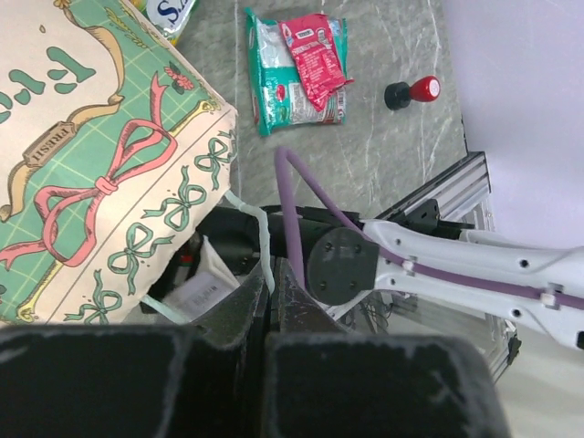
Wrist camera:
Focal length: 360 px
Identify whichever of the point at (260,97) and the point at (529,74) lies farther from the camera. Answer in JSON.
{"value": "point at (529,74)"}

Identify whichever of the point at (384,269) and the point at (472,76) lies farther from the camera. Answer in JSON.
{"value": "point at (472,76)"}

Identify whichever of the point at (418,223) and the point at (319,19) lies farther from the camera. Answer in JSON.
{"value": "point at (418,223)"}

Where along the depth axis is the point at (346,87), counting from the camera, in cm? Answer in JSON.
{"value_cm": 50.9}

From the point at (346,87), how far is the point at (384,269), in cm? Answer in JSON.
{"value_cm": 31.3}

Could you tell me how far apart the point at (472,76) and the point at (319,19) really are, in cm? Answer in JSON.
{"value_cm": 40.5}

